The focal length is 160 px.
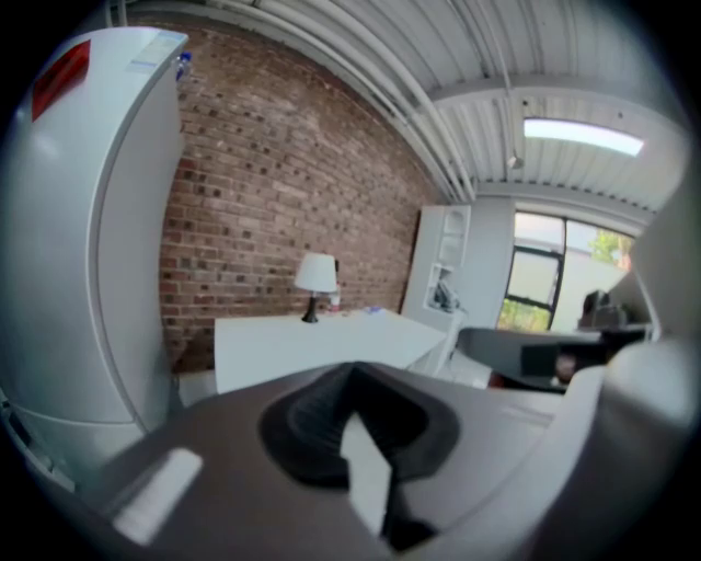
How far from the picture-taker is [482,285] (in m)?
2.19

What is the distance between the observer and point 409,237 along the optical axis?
174.7 cm

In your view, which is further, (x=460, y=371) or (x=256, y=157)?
(x=460, y=371)

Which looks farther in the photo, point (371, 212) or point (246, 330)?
point (371, 212)

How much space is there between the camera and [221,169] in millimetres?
571

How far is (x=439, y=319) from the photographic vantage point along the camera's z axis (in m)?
1.54

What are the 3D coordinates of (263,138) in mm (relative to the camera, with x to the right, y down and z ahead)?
(-457, -751, 644)

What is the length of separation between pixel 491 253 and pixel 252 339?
3.09 meters

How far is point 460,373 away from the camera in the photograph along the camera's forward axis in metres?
1.67

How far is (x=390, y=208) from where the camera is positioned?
4.706ft

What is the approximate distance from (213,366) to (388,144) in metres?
2.15

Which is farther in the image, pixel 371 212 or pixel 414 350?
pixel 371 212

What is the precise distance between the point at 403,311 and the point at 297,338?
4.800ft

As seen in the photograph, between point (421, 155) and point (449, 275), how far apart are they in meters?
1.89

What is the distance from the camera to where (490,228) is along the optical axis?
2123 millimetres

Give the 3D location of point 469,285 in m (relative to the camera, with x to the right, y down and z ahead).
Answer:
(1.910, 0.064, 2.324)

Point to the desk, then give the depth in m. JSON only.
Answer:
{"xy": [319, 344], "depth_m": 0.639}

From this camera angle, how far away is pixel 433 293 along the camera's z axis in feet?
5.97
